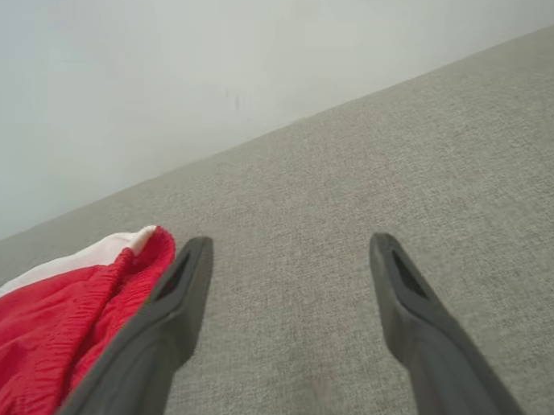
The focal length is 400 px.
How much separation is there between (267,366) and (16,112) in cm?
55.2

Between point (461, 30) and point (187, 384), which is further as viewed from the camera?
point (461, 30)

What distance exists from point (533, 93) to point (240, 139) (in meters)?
0.38

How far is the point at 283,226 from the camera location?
0.24 metres

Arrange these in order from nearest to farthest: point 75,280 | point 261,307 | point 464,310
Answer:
point 464,310, point 261,307, point 75,280

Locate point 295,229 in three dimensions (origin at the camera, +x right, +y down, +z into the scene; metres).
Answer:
(0.011, 0.013, 0.234)

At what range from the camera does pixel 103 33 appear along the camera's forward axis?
19.71 inches

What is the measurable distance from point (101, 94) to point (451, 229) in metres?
0.50

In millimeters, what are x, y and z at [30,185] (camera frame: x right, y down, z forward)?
(-365, -32, 613)

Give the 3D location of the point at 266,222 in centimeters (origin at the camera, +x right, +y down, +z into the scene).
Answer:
(-0.6, 1.0, 25.1)

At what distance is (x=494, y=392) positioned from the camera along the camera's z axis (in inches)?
2.34

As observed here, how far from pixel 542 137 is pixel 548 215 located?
0.221ft

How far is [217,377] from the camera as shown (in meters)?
0.17

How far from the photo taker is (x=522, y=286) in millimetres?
151

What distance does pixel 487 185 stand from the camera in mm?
201

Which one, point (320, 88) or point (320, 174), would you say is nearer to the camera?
point (320, 174)

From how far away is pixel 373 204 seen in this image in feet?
0.73

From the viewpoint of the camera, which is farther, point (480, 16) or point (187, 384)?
point (480, 16)

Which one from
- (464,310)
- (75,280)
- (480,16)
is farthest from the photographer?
(480,16)

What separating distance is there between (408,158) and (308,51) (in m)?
0.30

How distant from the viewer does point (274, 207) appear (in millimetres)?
262

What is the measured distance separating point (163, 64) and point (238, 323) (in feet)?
1.37

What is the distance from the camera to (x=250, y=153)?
36.3 cm
